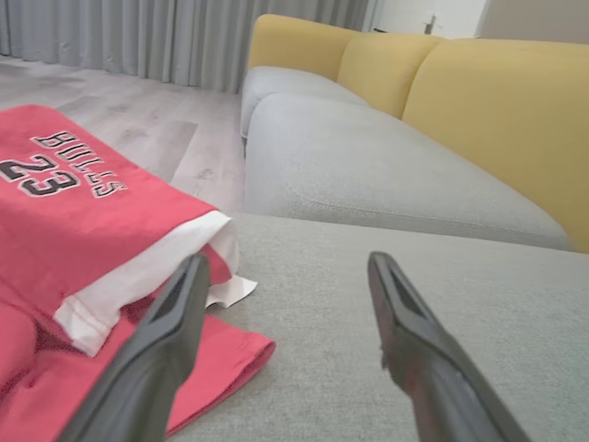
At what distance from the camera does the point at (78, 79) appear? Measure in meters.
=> 2.816 meters.
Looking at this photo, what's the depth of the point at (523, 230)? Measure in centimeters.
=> 70.2 centimeters.
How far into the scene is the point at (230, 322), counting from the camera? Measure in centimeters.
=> 25.4 centimeters.
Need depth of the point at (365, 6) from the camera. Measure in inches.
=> 133.7 inches.
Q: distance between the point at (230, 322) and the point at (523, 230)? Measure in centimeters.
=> 62.9 centimeters.
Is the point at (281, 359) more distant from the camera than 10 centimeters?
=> Yes.
